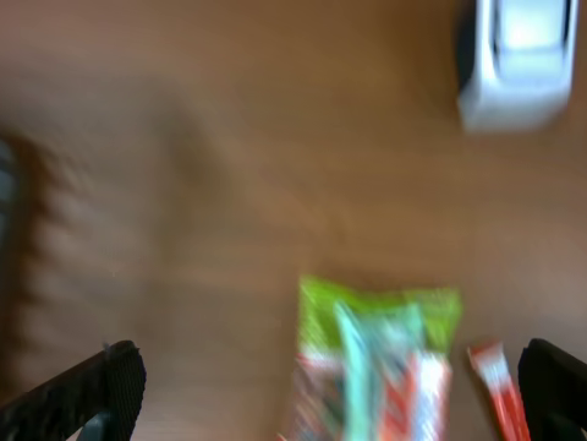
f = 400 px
The camera's distance to pixel [248, 363] comes out to 359 mm.
The z-distance from the camera to pixel [192, 410] is 354 mm.
Taking depth into account, pixel [192, 410] and pixel [438, 324] are 232 mm apart.
As the crow flies, pixel [517, 410] to pixel [248, 363] is 255 mm.
Measured from the camera, pixel [215, 201] is 378 mm away.
In camera coordinates, pixel [438, 324] has a depth of 356 mm.
In this image, the depth of pixel [517, 410] is roughly 350 mm.
Looking through the camera, pixel [34, 27] is about 397 mm away.
